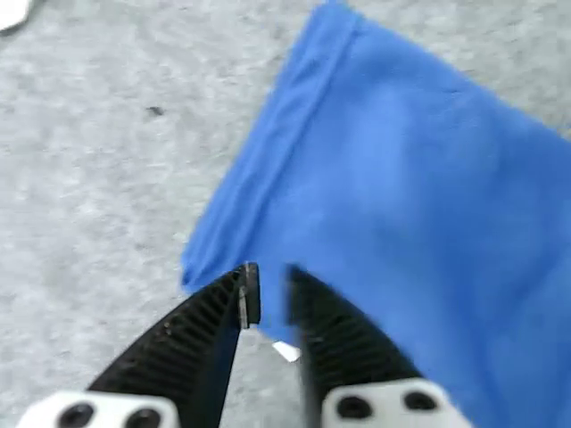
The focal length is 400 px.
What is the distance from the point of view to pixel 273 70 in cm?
20.2

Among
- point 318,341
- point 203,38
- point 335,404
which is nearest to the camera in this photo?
point 335,404

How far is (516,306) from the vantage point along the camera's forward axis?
210mm

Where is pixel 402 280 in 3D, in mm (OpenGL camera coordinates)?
(65, -36, -205)

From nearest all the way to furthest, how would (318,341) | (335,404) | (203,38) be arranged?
1. (335,404)
2. (318,341)
3. (203,38)

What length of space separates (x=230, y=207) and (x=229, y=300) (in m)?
0.10

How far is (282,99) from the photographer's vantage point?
0.20 meters

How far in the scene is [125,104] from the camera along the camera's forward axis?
205 millimetres

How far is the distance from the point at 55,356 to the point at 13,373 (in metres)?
0.03

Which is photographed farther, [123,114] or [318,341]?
[123,114]

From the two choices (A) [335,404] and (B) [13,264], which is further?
(B) [13,264]

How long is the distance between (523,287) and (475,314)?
0.094ft

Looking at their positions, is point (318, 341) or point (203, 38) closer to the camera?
point (318, 341)

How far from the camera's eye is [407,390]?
75 mm

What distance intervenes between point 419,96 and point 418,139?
0.02 meters

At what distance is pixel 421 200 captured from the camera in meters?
0.20

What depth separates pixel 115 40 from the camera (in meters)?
0.20

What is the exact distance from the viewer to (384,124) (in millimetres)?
203

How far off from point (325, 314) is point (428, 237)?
12.1 centimetres

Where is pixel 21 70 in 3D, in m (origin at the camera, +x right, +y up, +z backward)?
(-0.127, 0.069, -0.204)

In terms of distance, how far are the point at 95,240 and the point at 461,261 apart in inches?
7.48

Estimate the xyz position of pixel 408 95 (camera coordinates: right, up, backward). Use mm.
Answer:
(66, 56, -201)

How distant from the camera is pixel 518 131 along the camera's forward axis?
0.663ft
